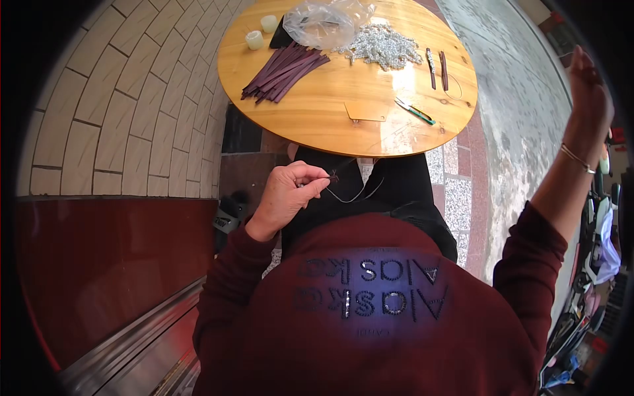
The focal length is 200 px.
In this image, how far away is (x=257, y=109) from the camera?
14.65 inches

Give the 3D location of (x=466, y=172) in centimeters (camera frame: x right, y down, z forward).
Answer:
(79.5, -26.1, 92.2)

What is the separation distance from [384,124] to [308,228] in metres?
0.27

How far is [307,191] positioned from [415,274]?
17.2 centimetres

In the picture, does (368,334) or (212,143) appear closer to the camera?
(368,334)

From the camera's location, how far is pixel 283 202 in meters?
0.26

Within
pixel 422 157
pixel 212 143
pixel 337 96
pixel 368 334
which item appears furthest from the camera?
pixel 212 143

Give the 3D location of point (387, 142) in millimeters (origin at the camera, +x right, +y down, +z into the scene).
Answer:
(127, -156, 383)

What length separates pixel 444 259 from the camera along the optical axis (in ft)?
0.68

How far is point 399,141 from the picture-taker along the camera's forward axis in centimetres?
38.4

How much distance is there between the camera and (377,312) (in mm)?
188

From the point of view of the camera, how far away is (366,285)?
209 mm

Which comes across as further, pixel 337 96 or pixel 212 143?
pixel 212 143

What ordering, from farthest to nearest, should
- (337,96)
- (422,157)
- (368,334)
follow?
(422,157) → (337,96) → (368,334)

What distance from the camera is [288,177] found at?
260 millimetres

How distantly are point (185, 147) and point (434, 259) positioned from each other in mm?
804

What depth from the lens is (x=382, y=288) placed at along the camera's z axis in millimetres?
205

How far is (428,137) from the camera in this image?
0.39m

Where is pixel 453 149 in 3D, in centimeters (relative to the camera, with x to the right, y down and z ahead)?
(70.2, -37.9, 90.7)

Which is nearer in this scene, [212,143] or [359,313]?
[359,313]

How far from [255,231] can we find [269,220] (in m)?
0.03

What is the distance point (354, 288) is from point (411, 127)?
36.4 centimetres

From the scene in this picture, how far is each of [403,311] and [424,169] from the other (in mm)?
412
